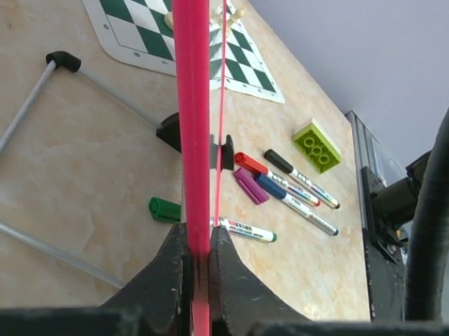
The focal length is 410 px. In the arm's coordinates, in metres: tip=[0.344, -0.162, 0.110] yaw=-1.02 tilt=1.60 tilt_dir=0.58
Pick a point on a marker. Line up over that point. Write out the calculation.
Marker: pixel (271, 156)
Where the gripper would land: (76, 325)
Offset right in the image: about 0.184 m
Offset up in the image: about 0.247 m
Image right, in the arm's axes = (cos(yaw), sin(yaw)) = (cos(-1.02), sin(-1.02)) = (0.523, -0.852)
Image up, in the arm's axes = (-sin(yaw), cos(yaw)) = (0.852, 0.523)
Move = offset right * image right + offset up * image up = 0.184 * (0.523, -0.852) + 0.247 * (0.852, 0.523) = (0.307, -0.028) m
Target = tip + move = (0.344, -0.162) + (0.307, -0.028) = (0.651, -0.190) m
Distance to move = sqrt(0.307^2 + (-0.028)^2) = 0.308 m
Lined up before the move (within 0.02 m)? 0.308 >= 0.02, so no
